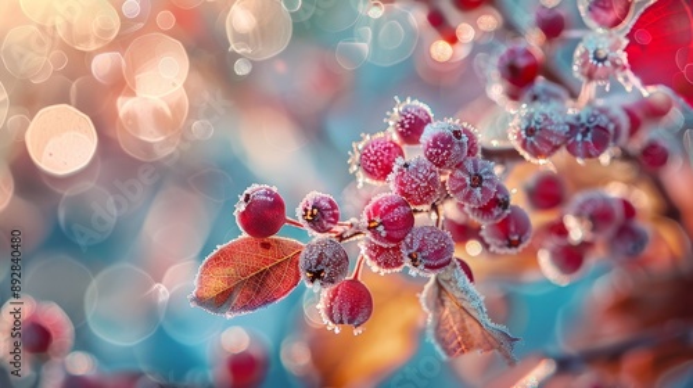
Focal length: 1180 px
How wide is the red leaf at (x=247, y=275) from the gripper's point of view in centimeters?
Approximately 1.3 cm.
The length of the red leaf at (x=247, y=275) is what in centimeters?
Maybe 2.2 cm.
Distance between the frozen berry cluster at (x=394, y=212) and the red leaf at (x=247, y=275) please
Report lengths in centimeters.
Just about 2.9 cm.
